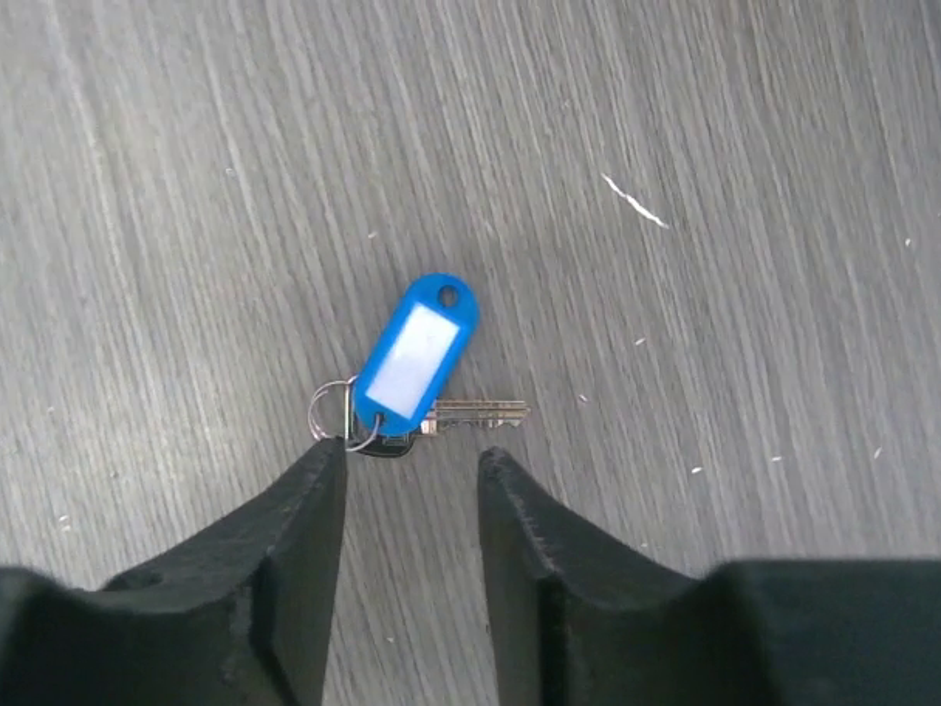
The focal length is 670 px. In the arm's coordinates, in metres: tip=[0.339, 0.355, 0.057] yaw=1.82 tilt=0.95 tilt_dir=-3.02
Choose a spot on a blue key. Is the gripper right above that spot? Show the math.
Blue key: pixel (427, 332)
Where the gripper would land: (385, 453)
Gap right in the image ≈ 0.009 m
Gap up in the image ≈ 0.033 m
Image right, in the arm's axes = (cos(yaw), sin(yaw)) = (cos(1.82), sin(1.82)) = (-0.247, 0.969)
Image up, in the arm's axes = (-sin(yaw), cos(yaw)) = (-0.969, -0.247)
Move = gap right × image right + gap up × image up = 0.009 × (-0.247, 0.969) + 0.033 × (-0.969, -0.247) = (-0.034, 0.001) m
Target = tip + move = (0.339, 0.355) + (-0.034, 0.001) = (0.305, 0.356) m
Distance to move = √((-0.034)² + 0.001²) = 0.034 m
Lined up (within 0.02 m)? 0.034 ≥ 0.02, so no
